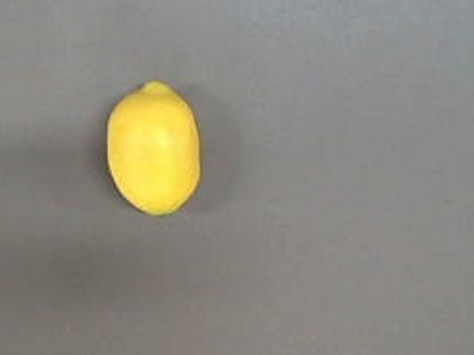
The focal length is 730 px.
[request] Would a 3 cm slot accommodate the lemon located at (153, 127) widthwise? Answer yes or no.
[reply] no
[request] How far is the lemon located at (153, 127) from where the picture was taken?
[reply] That's 47.6 cm.
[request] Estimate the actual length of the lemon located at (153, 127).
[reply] 8.9 cm or so.
